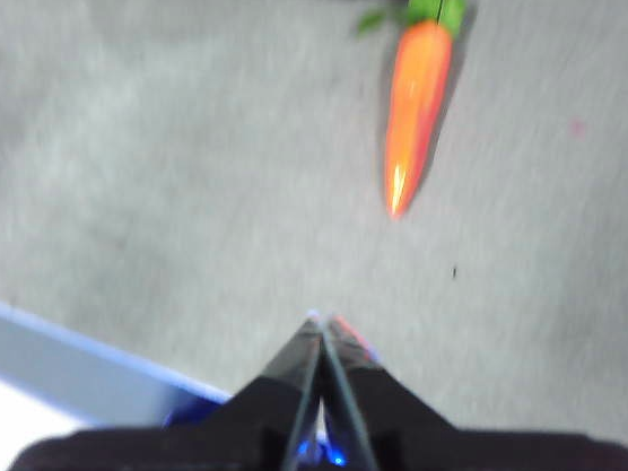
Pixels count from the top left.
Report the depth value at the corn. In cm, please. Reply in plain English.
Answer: I don't see the corn anywhere in the frame.
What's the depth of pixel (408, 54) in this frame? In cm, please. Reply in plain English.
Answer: The picture puts pixel (408, 54) at a depth of 35.7 cm.
